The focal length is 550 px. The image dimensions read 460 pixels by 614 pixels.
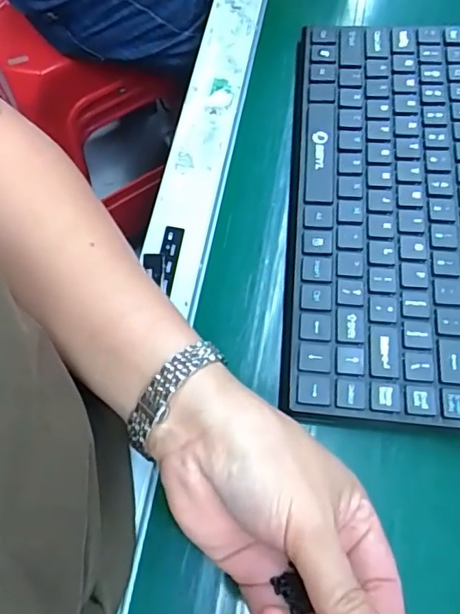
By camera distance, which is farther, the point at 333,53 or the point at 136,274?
the point at 333,53

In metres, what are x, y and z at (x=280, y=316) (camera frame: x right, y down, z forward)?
(0.031, 0.005, 0.353)

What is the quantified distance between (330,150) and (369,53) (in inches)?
3.56

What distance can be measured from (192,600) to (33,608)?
5.21 inches

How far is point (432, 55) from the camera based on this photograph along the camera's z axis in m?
0.403

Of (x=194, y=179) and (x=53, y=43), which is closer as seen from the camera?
(x=194, y=179)

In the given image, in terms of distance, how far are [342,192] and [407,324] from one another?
0.097 meters

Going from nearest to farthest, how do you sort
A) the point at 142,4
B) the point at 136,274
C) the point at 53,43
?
1. the point at 136,274
2. the point at 142,4
3. the point at 53,43

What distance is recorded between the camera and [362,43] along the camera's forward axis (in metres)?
0.410

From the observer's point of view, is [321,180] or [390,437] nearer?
[390,437]

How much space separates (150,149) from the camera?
1.349 metres

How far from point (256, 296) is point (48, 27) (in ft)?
1.592

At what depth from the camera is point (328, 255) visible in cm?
35.3

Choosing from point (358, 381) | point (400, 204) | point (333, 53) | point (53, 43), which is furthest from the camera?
point (53, 43)

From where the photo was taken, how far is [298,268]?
1.158ft

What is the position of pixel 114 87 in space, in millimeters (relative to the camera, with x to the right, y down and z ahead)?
(-170, -325, 779)

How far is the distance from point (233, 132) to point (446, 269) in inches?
7.06

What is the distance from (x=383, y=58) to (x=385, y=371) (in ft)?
0.772

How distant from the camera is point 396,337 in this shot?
333mm

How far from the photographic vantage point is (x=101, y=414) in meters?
0.283

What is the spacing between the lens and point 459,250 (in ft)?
1.148

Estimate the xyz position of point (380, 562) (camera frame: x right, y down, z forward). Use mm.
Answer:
(65, 110, 256)

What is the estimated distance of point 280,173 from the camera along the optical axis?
1.278 ft
